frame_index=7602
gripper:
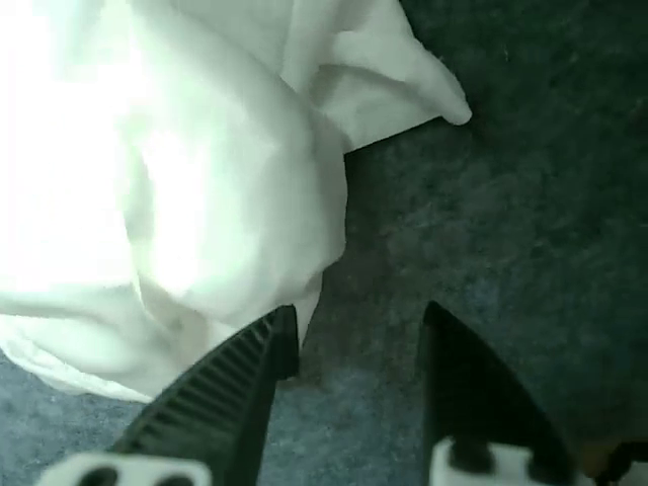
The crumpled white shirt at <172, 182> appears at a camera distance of 5.0 in.
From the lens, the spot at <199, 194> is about 5.0 in away.
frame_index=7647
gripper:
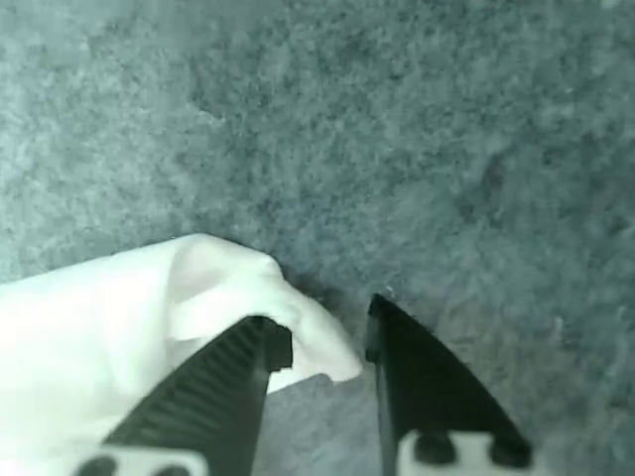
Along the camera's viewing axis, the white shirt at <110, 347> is 4.2 in out.
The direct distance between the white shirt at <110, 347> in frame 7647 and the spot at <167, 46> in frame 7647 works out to 2.9 in.
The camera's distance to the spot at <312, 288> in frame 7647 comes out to 5.0 in.
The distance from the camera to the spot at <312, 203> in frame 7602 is 5.1 in.
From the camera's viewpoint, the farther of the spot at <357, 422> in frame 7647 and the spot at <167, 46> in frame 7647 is the spot at <357, 422> in frame 7647.
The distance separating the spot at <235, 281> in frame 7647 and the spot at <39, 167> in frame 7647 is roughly 2.3 in.
